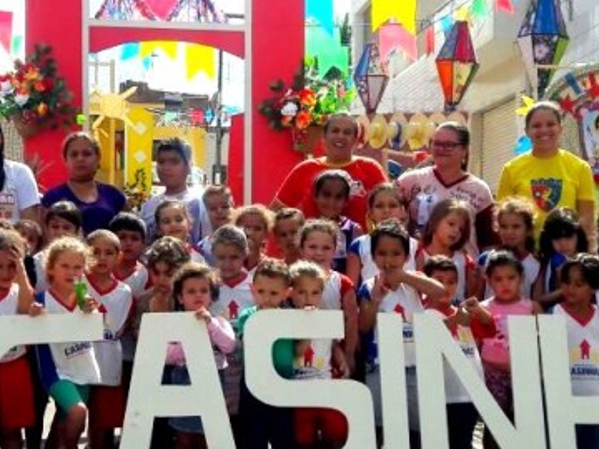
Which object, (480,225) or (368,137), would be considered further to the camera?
(368,137)

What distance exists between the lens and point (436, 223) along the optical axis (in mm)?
6023

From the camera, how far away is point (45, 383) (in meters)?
5.18

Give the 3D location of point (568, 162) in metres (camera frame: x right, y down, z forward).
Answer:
(1.50, -0.35, 7.03)

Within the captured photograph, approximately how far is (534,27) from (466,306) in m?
9.12

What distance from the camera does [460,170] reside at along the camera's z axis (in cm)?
683

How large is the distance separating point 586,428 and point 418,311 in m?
0.89

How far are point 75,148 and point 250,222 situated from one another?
3.51 ft

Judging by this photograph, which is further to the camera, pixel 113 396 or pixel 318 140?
pixel 318 140

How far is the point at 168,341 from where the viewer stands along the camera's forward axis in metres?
4.98

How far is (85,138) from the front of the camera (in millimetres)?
6634

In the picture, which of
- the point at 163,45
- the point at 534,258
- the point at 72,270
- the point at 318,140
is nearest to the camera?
the point at 72,270

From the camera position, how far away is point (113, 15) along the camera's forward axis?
1293 cm

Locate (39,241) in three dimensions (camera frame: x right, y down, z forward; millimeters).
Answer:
(-1301, 86, 6078)

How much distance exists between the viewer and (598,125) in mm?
10032

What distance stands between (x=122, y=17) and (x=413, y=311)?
8192mm

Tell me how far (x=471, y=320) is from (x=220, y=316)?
1.11 m

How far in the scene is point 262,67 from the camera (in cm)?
1301

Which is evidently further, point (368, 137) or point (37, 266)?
point (368, 137)

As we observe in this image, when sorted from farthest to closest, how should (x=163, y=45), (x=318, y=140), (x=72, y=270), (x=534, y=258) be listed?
1. (x=163, y=45)
2. (x=318, y=140)
3. (x=534, y=258)
4. (x=72, y=270)

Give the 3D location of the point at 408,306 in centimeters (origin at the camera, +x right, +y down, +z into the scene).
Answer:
(49, 37, 557)

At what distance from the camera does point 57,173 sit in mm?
12418

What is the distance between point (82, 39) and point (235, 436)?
817cm
